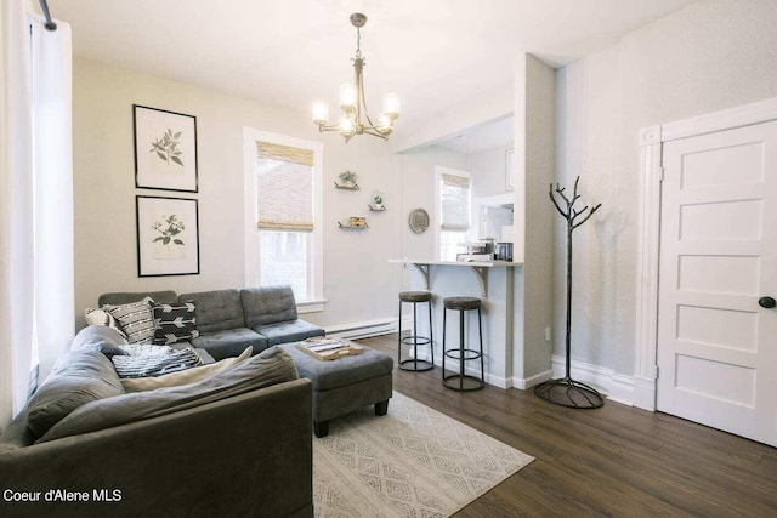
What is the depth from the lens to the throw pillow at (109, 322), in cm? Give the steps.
Edges: (84, 315), (126, 336)
Real size across the line of sight ~ 39.0 cm
Size in the image = sqrt((126 - 84)**2 + (336 - 315)**2) = 47 px
Focal length ~ 370 px
Depth = focal length * real size / size in the image = 370 * 39.0 / 47 = 307.0 cm
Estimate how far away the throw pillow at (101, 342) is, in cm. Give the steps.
Edges: (75, 336), (125, 343)
Real size across the line of sight ~ 28.8 cm
Size in the image = sqrt((125 - 75)**2 + (343 - 336)**2) = 50 px
Depth = focal length * real size / size in the image = 370 * 28.8 / 50 = 213.1 cm
